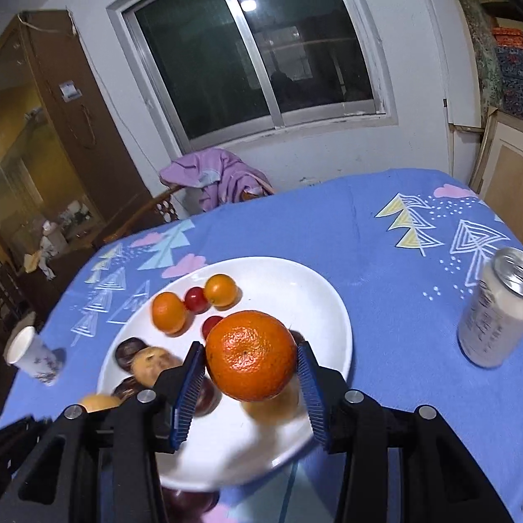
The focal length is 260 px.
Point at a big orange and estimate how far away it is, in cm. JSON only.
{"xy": [251, 349], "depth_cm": 10.8}
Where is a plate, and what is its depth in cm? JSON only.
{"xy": [225, 449], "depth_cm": 17.2}
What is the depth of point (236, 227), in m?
0.425
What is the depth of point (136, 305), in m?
0.372
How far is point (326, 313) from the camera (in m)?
0.222
